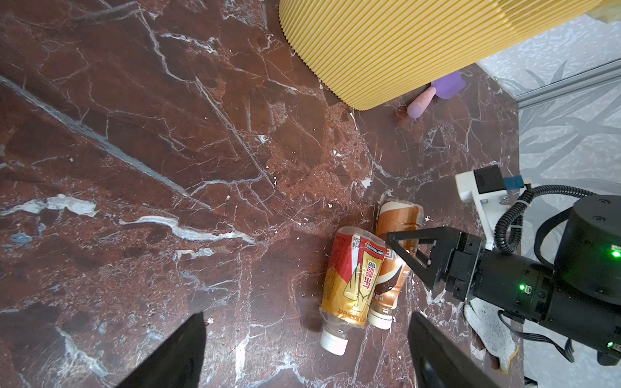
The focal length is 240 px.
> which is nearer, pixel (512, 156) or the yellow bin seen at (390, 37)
The yellow bin seen at (390, 37)
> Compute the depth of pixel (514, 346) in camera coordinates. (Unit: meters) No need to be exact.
0.54 m
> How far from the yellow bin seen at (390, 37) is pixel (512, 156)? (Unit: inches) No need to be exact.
25 in
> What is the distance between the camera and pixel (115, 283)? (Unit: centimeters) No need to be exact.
21 cm
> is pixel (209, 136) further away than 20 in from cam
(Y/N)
N
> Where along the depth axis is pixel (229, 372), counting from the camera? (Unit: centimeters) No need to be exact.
25 cm
